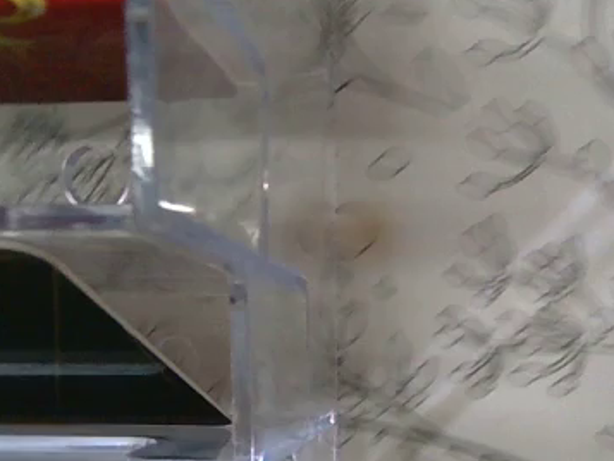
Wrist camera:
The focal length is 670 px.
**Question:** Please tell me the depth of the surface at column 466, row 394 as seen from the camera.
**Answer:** About 11.4 centimeters

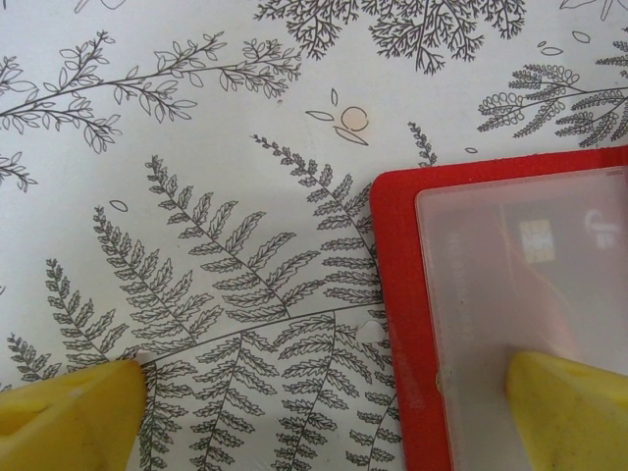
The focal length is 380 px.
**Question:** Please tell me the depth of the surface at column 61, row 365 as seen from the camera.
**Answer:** About 9.7 centimeters

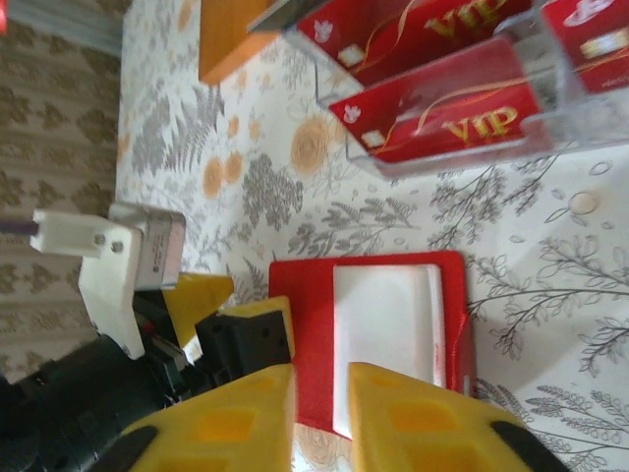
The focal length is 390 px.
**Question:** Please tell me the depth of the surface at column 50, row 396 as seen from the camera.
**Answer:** About 17.9 centimeters

